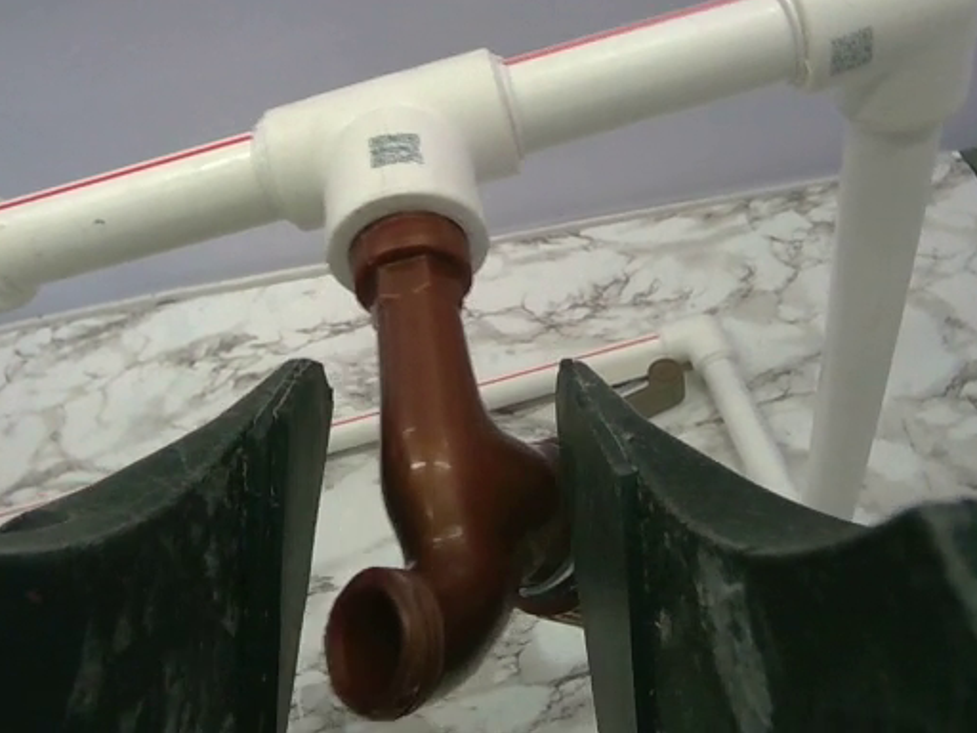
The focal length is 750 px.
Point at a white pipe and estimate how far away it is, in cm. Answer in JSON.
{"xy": [890, 165], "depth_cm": 21.1}
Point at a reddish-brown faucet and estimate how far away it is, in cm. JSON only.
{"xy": [474, 502], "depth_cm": 12.3}
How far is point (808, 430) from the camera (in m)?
0.52
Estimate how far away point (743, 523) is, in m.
0.07
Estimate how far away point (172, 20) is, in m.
0.58
